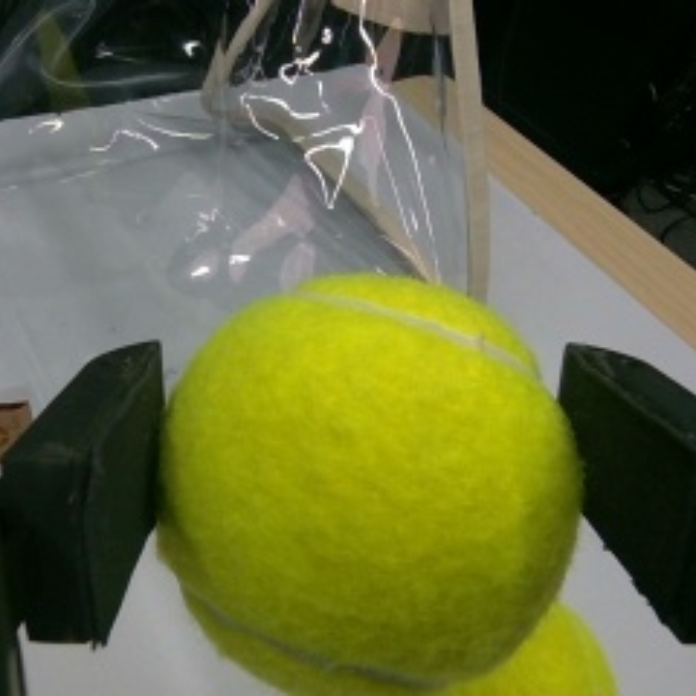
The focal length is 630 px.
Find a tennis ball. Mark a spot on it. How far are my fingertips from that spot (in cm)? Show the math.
Where the fingertips would meet: at (359, 384), depth ≈ 11.2 cm
Tennis ball: at (366, 517), depth ≈ 6.5 cm
Forward = object depth − fingertip depth = 6.5 − 11.2 = -4.7 cm
Right of the fingertips ≈ -0.3 cm
Down from the fingertips ≈ 1.1 cm
Straight-line distance = √(forward² + right² + down²) = √((-4.7)² + (-0.3)² + 1.1²) = 4.8 cm
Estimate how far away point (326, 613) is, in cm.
6.5
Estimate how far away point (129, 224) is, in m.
0.349
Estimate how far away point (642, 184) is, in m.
1.671
